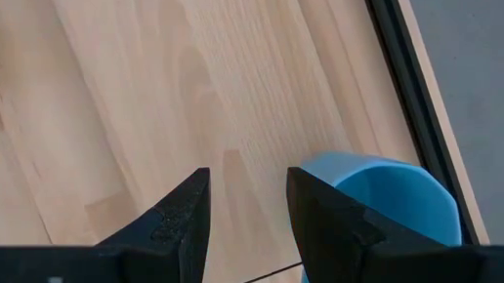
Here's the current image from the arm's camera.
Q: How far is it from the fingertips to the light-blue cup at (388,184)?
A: About 16.9 centimeters
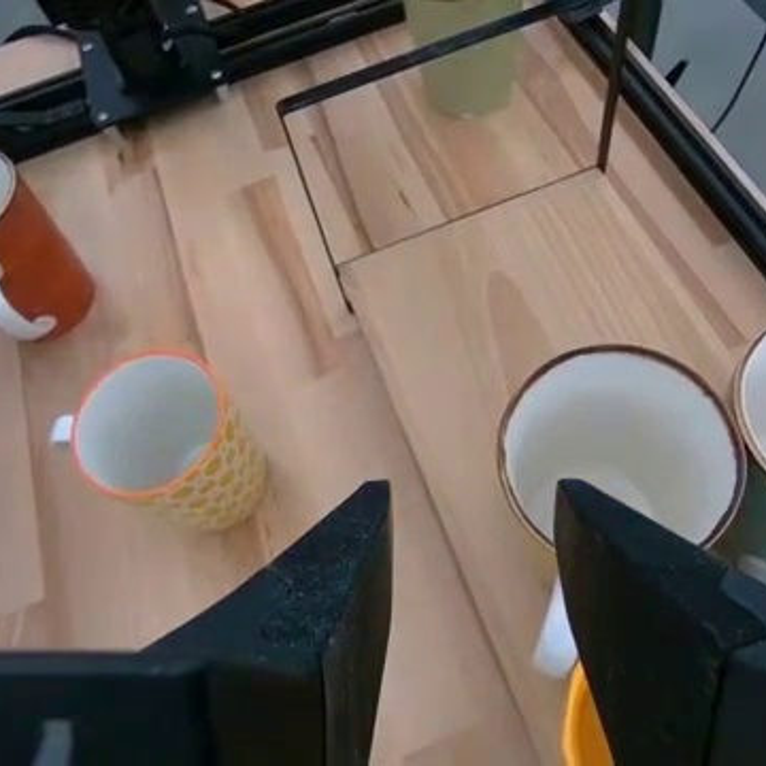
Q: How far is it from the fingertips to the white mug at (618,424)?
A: About 18.4 centimeters
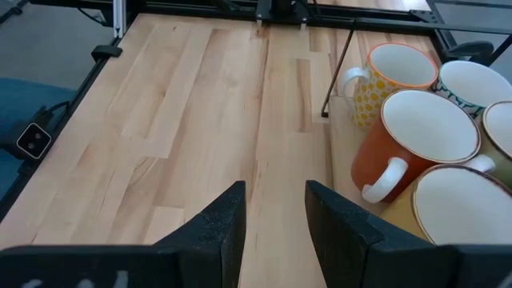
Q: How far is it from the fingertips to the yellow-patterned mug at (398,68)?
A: About 33.3 centimeters
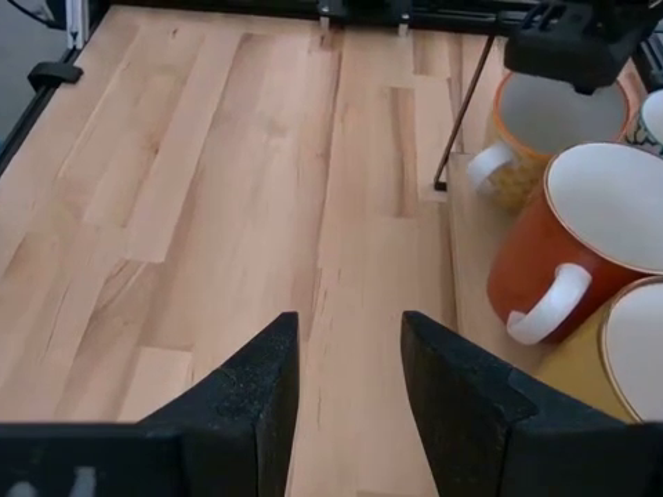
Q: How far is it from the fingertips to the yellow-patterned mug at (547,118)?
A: About 31.9 centimeters
